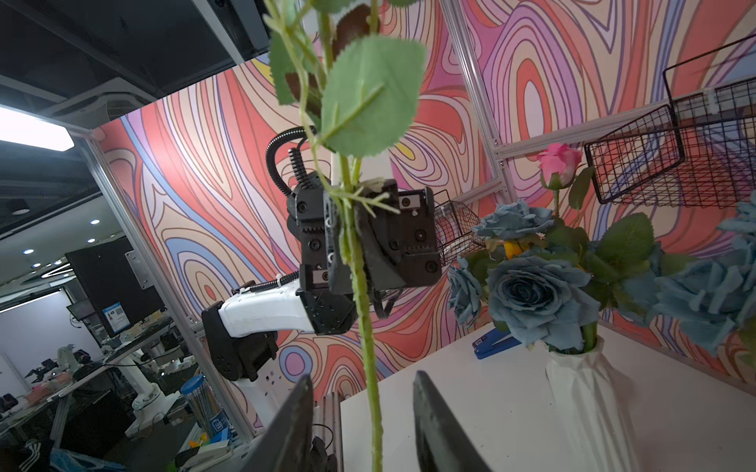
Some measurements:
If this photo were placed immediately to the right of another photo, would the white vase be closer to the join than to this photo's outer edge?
no
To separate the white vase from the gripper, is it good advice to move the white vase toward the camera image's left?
no
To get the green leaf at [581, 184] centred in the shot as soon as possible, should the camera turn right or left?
right
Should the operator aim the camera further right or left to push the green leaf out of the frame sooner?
left
